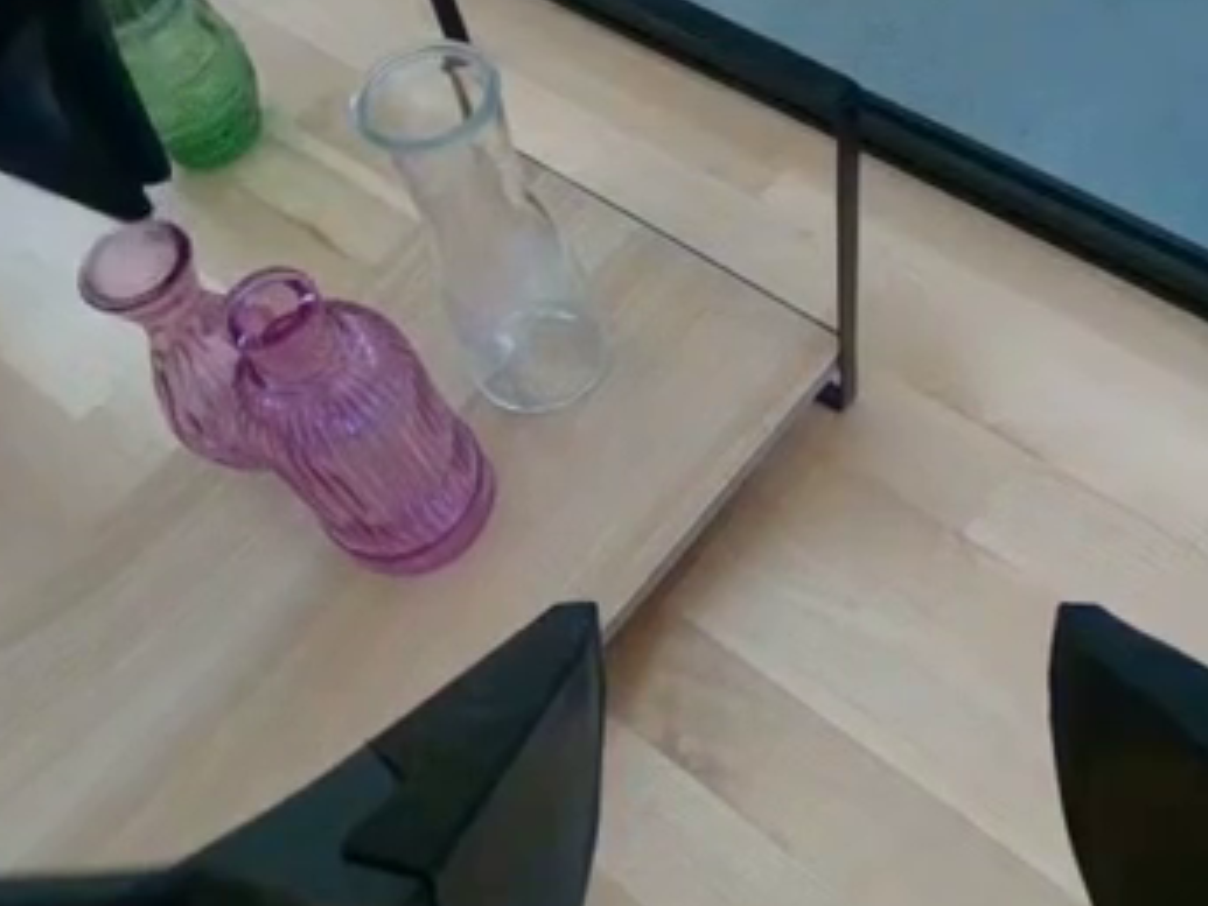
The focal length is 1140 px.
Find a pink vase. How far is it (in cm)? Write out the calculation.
Location: (369, 446)
Opposite edges: (278, 470), (423, 366)
Size in pixels = √((423 − 278)² + (470 − 366)²) = 178 px
Actual size ≈ 5.7 cm
Distance from the camera = focal length × actual size ÷ size in pixels = 1140 × 5.7 ÷ 178 = 36.5 cm
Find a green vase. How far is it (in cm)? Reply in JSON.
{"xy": [190, 71], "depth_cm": 55.8}
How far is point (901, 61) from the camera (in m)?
1.724
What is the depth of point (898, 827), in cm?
41.1
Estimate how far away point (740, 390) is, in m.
0.453
